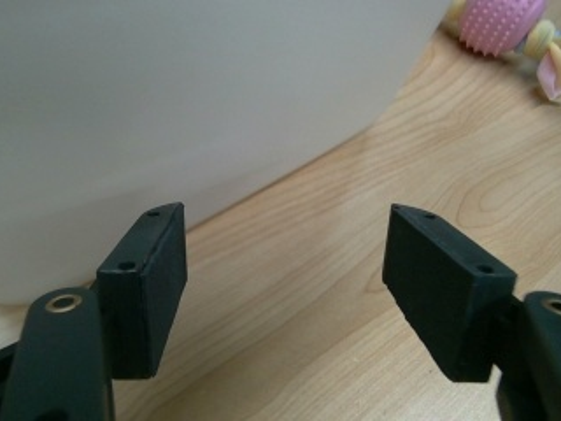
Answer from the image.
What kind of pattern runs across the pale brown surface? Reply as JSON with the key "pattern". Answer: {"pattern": "wood grain"}
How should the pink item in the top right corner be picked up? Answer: Grasp it gently around its ball-shaped middle so it doesn't roll away.
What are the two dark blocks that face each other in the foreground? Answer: Gripper fingers
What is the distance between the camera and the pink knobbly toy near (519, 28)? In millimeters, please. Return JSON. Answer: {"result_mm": 299}
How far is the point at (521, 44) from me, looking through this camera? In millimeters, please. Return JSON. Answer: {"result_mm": 310}
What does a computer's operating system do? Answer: It manages the computer's hardware and lets other programs run on it.
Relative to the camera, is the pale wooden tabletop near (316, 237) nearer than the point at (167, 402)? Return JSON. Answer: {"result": false}
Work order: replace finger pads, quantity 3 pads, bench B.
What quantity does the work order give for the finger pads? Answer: 3 pads
